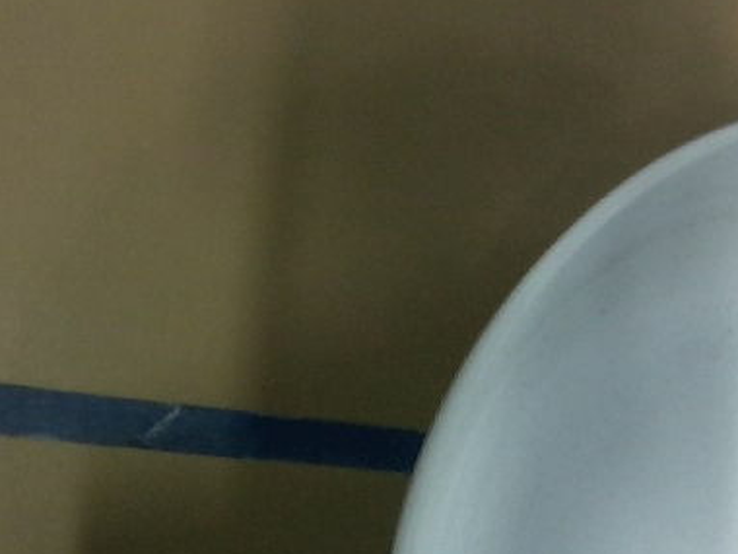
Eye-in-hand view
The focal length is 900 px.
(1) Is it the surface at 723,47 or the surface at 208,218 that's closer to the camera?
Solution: The surface at 208,218 is the nearer one.
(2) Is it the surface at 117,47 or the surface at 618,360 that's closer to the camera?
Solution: The surface at 117,47 is the nearer one.
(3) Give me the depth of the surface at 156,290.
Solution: 17.5 cm, roughly.
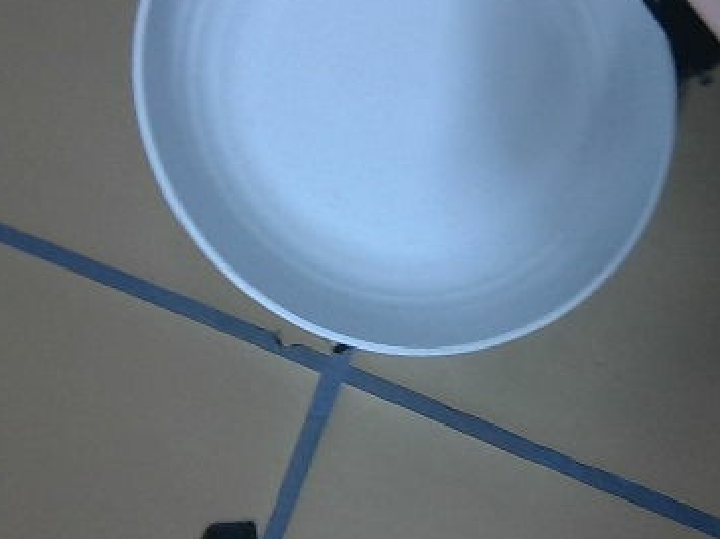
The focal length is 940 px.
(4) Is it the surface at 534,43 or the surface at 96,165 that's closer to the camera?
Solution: The surface at 534,43 is the nearer one.
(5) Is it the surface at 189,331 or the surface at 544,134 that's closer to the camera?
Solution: The surface at 544,134 is the nearer one.
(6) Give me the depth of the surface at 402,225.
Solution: 40.3 cm, roughly.
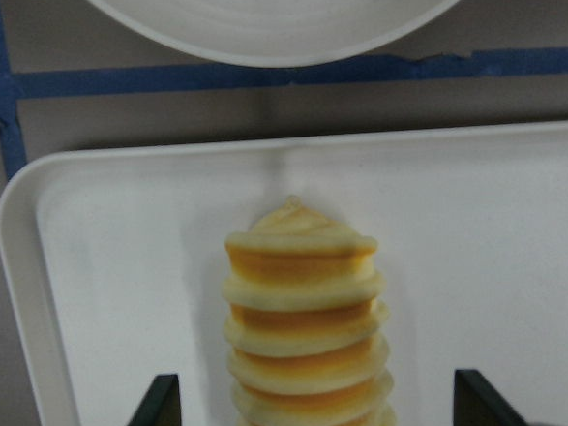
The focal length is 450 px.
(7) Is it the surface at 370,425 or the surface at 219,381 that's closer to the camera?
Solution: The surface at 370,425 is the nearer one.
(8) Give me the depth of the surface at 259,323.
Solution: 15.9 cm, roughly.
